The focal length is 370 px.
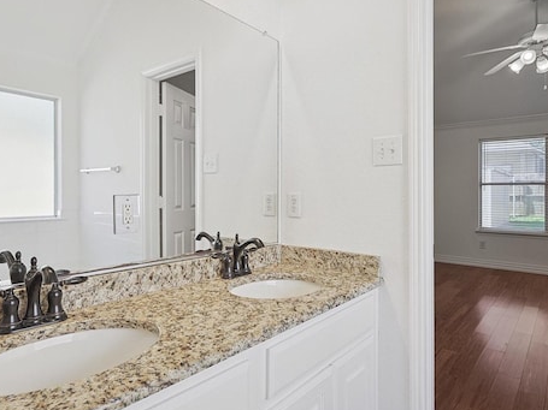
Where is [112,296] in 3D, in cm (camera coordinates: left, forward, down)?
(53, 123, 30)

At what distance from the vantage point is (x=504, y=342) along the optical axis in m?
2.88

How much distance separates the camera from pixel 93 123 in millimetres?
1254

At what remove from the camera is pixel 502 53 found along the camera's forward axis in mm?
3924

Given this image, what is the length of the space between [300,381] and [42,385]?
70 cm

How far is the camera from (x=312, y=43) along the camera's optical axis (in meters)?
1.79

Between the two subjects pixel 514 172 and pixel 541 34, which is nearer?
pixel 541 34

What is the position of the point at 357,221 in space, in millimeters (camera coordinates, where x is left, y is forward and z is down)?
(-377, 1654, 75)

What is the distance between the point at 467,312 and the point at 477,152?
3077 millimetres

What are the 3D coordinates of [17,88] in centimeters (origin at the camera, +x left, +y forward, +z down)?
(76, 108, -35)

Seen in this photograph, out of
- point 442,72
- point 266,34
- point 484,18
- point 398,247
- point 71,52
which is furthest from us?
point 442,72

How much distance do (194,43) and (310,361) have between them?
1341 mm

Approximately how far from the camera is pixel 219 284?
149 centimetres

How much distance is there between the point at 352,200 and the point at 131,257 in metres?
0.96

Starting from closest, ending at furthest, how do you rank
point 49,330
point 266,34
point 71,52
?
point 49,330
point 71,52
point 266,34

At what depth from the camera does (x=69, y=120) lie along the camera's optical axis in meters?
1.19

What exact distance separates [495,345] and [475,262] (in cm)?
341

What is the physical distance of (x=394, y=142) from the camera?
1.52 m

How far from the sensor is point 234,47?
1.74 meters

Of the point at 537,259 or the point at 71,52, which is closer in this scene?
the point at 71,52

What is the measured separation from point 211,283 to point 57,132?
2.57 feet

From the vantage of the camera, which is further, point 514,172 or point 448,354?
point 514,172

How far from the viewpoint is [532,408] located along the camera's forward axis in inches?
78.4
